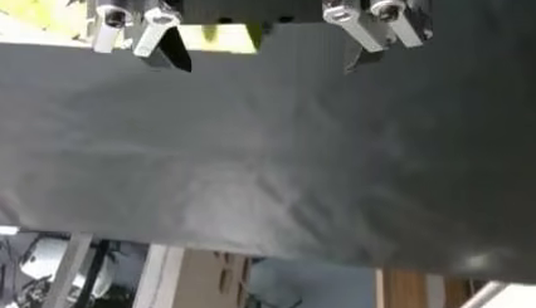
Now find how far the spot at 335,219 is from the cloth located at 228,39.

23.9 cm

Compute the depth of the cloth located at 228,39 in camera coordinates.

24.2 cm

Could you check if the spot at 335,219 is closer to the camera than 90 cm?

yes

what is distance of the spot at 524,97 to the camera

26.0 cm

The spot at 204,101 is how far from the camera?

30.7 cm

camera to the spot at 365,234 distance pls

43.4 cm

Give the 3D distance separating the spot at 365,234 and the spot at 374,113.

18.5 cm

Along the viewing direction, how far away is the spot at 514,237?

39.9 cm

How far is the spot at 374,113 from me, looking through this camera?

29.1 cm

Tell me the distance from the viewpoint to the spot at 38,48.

28.7 cm

